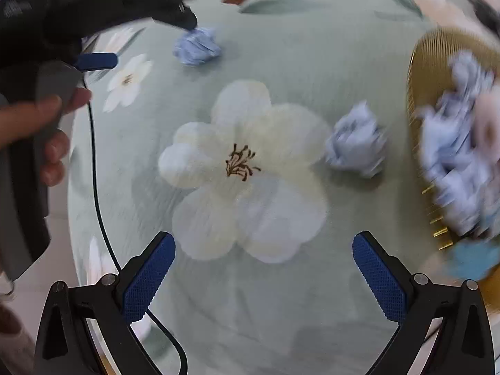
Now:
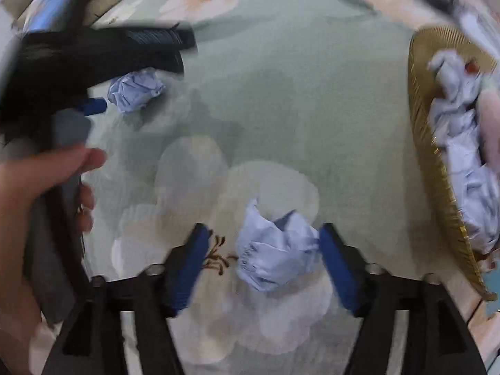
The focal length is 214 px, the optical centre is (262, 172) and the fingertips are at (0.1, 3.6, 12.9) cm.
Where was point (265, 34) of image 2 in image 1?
[319, 17]
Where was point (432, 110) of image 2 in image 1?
[440, 99]
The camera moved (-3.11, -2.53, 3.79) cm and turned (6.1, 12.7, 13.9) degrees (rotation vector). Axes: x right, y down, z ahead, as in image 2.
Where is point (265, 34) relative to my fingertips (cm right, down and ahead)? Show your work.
Match in image 1: (319, 17)
Lens distortion: too large to triangulate
Estimated depth ≈ 22.0 cm
Right of the camera ≈ 0.4 cm
Down from the camera ≈ -16.9 cm
Offset = (right, down, depth) - fingertips = (0.4, -16.9, 22.0) - (0.1, 3.6, 12.9) = (0.3, -20.5, 9.1) cm
Between the fingers? no
